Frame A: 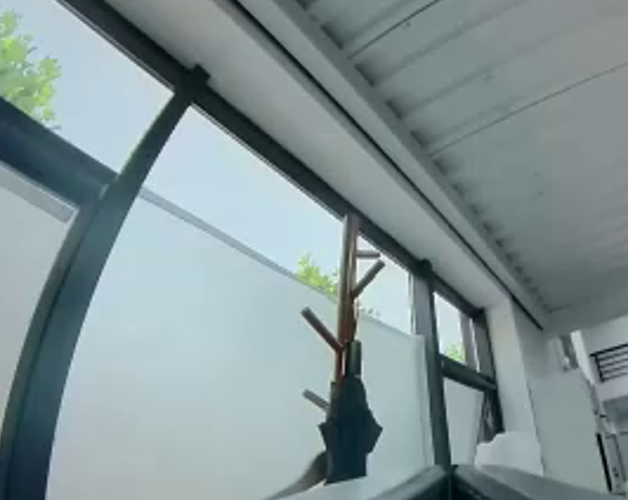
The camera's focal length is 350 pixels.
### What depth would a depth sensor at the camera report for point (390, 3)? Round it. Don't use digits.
One hundred thirty-eight centimetres.

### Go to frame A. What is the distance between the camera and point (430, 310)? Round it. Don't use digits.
Two hundred two centimetres.

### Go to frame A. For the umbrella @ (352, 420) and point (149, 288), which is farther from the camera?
Point (149, 288).

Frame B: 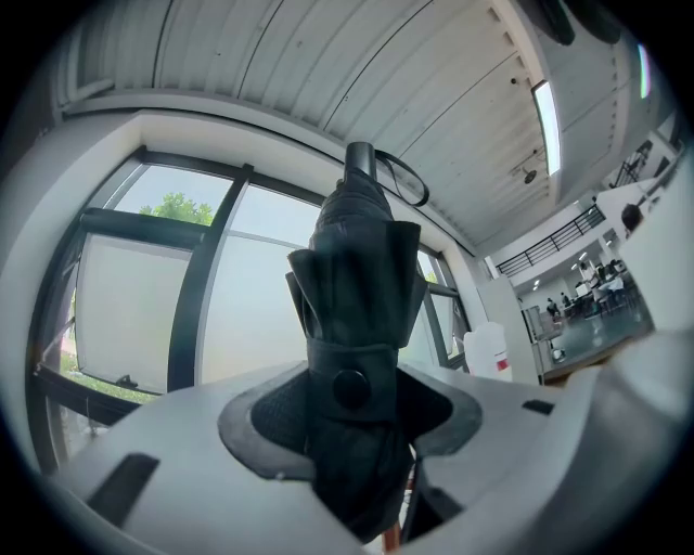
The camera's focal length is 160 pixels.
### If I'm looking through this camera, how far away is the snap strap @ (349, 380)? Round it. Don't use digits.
Seven centimetres.

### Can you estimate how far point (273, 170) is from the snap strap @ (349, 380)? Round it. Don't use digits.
One hundred forty centimetres.

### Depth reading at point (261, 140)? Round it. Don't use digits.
Eighty-one centimetres.

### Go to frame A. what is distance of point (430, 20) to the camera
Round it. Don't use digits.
One hundred thirty-nine centimetres.

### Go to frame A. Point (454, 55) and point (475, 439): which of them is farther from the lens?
Point (475, 439).

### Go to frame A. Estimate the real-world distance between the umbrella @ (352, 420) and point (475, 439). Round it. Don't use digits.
Two hundred seven centimetres.

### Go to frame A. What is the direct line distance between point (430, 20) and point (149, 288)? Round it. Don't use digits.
One hundred fifty centimetres.

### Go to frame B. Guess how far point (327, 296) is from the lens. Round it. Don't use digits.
Eight centimetres.

